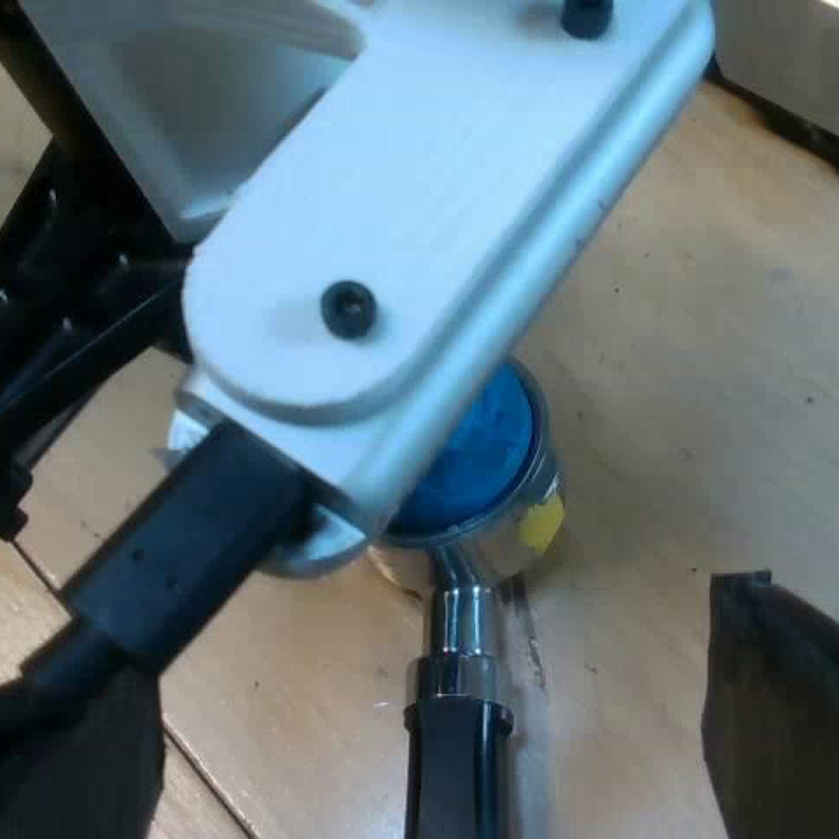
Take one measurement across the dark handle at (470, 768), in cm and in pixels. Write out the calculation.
Physical size ≈ 2.2 cm
Endpoints: (409, 768), (506, 768)
Size in the image = 506 - 409 = 97 px
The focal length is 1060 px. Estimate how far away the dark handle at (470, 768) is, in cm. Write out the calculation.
Depth = focal length * physical size / size in the image = 1060 * 2.2 / 97 = 24.0 cm
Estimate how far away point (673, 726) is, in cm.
25.6
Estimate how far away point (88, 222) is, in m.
0.182
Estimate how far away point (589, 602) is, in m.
0.274
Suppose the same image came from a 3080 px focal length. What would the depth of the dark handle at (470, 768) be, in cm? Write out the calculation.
Depth = focal length * physical size / size in the image = 3080 * 2.2 / 97 = 69.9 cm
